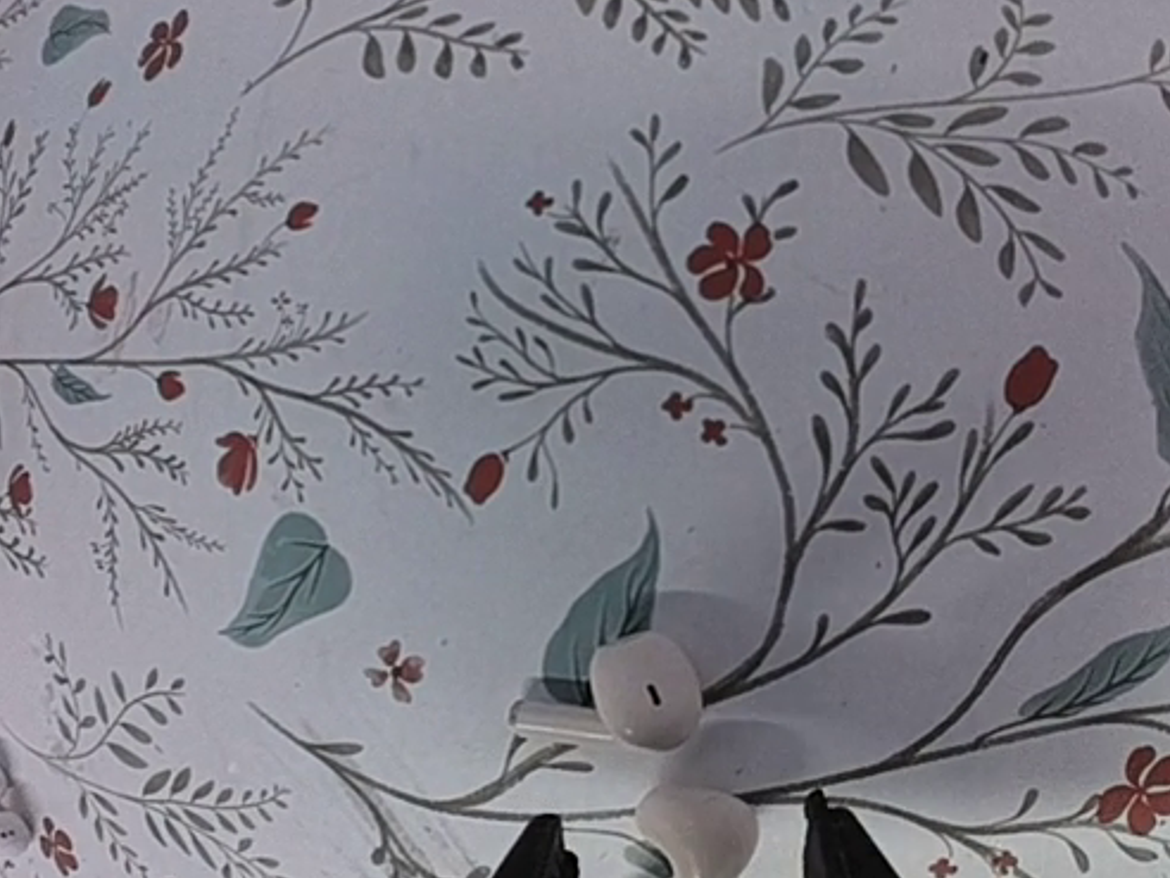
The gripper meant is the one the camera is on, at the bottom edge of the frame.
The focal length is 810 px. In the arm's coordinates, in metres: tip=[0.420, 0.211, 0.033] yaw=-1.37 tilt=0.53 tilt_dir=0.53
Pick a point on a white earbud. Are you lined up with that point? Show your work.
White earbud: at (705, 829)
Going straight down, the gripper lands at: (715, 781)
Error right in the picture ≈ -0.001 m
Error up in the picture ≈ -0.007 m
Picture right, in the arm's axes = (cos(yaw), sin(yaw)) = (cos(-1.37), sin(-1.37)) = (0.199, -0.980)
Picture up, in the arm's axes = (-sin(yaw), cos(yaw)) = (0.980, 0.199)
Move = error right × picture right + error up × picture up = -0.001 × (0.199, -0.980) + (-0.007) × (0.980, 0.199) = (-0.007, 0.000) m
Goal = tip + move = (0.420, 0.211) + (-0.007, 0.000) = (0.413, 0.211) m
Length of the move = √((-0.007)² + 0.000²) = 0.007 m
Lined up (within 0.02 m)? 0.007 < 0.02, so yes
